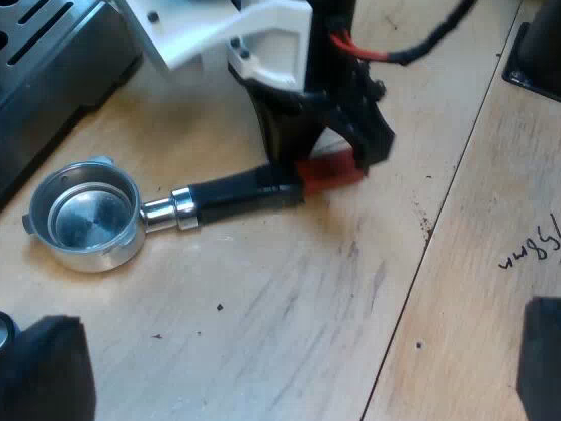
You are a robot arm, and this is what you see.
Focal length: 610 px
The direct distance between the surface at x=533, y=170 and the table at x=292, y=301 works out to 0.213 metres.
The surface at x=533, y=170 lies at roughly 0.453 metres from the camera.
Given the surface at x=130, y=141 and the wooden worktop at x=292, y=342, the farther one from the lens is the surface at x=130, y=141.
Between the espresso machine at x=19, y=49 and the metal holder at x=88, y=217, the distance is 0.114 metres.
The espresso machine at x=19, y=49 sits 0.384 metres from the camera.
